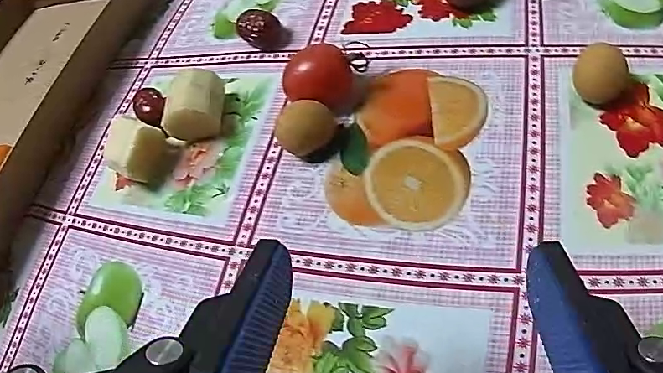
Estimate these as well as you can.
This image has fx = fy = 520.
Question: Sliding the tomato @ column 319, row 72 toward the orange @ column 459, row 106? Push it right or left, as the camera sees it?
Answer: right

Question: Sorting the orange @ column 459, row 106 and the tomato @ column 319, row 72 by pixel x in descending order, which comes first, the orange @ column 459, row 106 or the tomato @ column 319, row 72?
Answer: the orange

